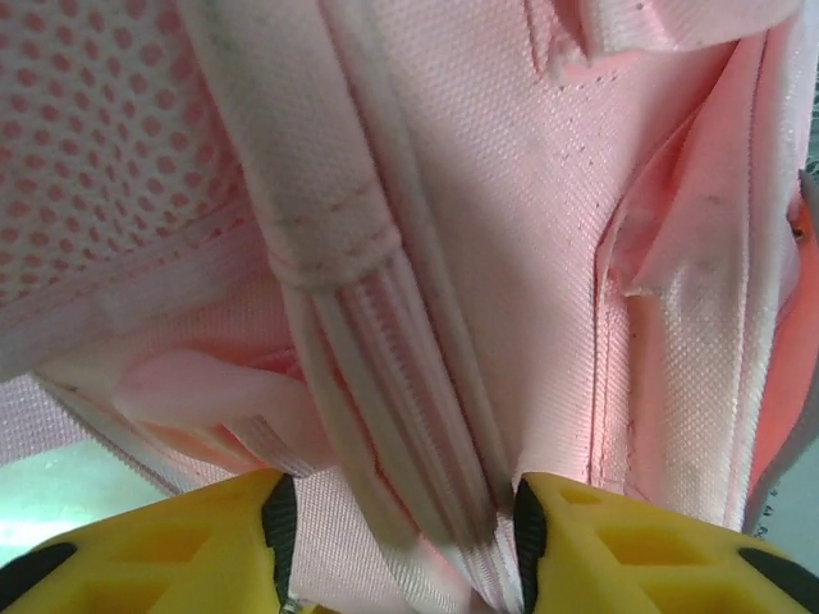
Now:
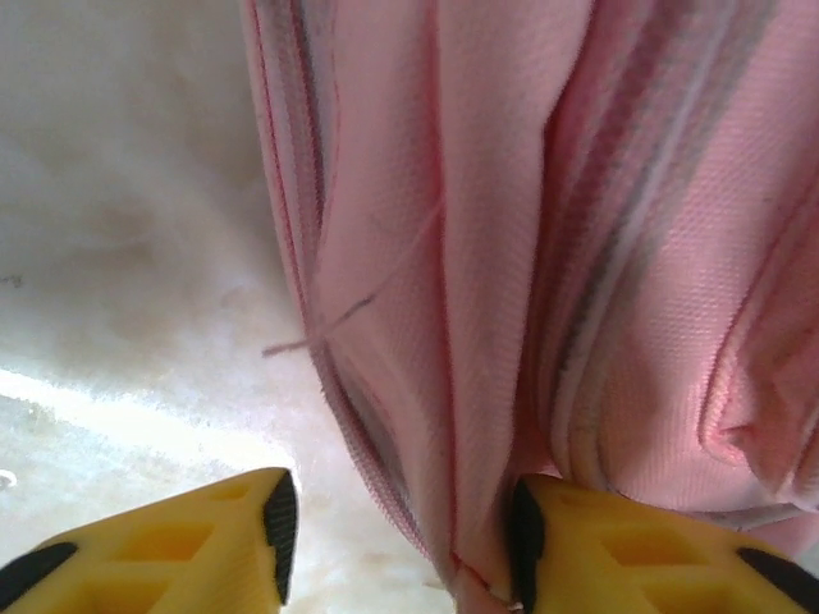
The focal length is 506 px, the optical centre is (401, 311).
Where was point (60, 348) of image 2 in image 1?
out of view
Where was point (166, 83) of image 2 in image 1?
out of view
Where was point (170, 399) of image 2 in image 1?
out of view
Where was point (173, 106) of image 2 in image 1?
out of view
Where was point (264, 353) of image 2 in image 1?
out of view
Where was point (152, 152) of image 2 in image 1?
out of view
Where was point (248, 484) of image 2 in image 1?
on the gripper
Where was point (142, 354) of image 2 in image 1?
out of view
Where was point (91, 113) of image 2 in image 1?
out of view
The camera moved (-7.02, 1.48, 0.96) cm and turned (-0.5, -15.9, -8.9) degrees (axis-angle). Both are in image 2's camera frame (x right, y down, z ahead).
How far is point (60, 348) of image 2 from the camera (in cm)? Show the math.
Match in image 1: out of view, so can't triangulate
Depth by eye ≈ 11.6 cm
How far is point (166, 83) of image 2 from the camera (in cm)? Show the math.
Match in image 1: out of view, so can't triangulate
Depth by eye ≈ 11.2 cm
